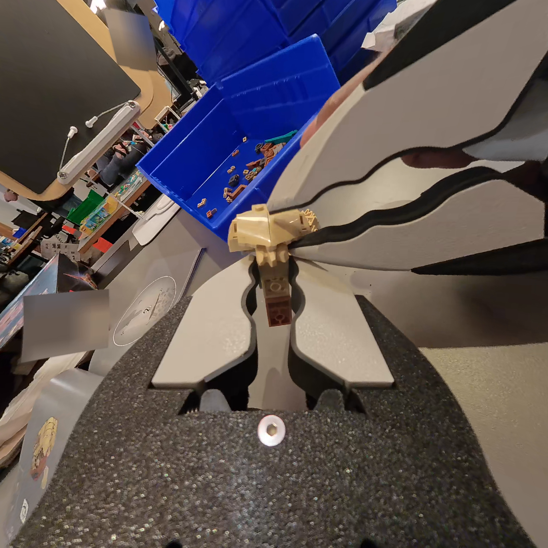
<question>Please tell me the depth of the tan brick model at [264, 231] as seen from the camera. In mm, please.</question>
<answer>111 mm or so.</answer>
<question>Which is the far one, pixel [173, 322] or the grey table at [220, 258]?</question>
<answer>The grey table at [220, 258] is deeper.</answer>
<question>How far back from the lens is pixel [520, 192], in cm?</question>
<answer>Estimated at 7.2 cm.</answer>
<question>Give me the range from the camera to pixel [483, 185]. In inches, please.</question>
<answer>Around 2.9 in.</answer>
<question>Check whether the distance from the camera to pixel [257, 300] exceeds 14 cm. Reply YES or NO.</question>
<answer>YES</answer>
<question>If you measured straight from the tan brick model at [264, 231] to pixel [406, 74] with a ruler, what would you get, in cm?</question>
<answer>That's roughly 7.2 cm.</answer>
